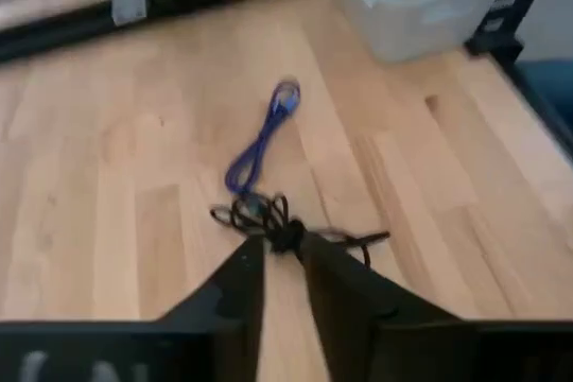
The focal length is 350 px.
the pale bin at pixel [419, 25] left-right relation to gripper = right
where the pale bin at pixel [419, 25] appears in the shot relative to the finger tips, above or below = above
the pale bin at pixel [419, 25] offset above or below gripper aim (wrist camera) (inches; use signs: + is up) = +4
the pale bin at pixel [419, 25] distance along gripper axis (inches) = 12
